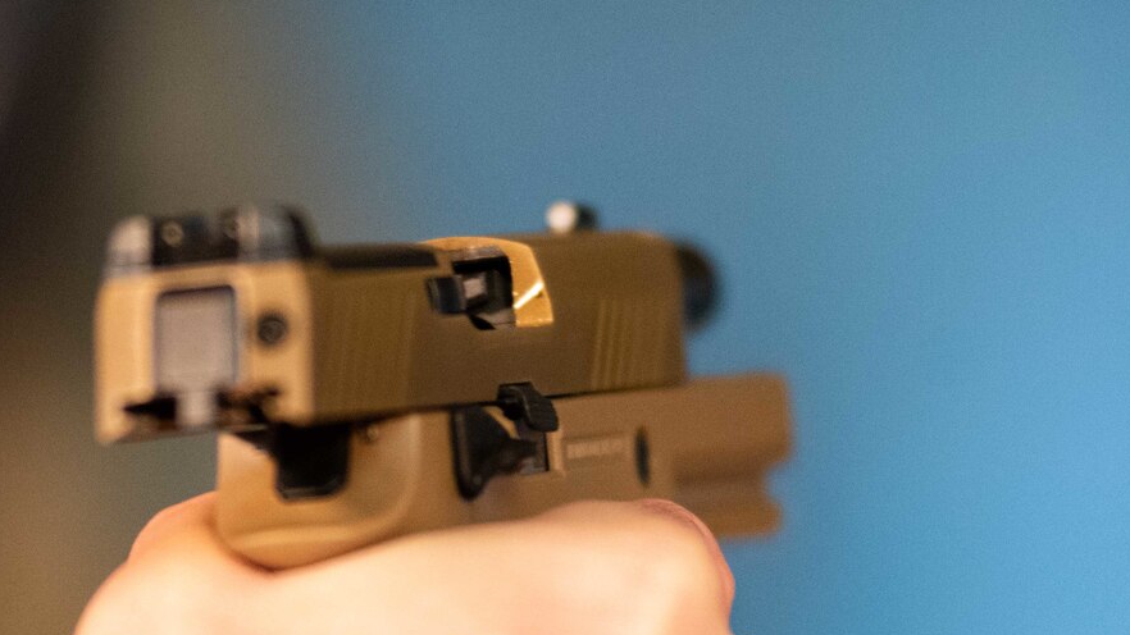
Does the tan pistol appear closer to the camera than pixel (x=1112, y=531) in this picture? Yes.
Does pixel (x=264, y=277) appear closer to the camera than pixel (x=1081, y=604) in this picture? Yes.
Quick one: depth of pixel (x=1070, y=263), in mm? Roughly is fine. Approx. 465 mm.
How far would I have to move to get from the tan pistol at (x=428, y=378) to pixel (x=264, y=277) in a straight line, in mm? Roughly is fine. Approx. 36 mm.
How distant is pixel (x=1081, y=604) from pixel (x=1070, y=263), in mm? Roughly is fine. Approx. 67 mm.
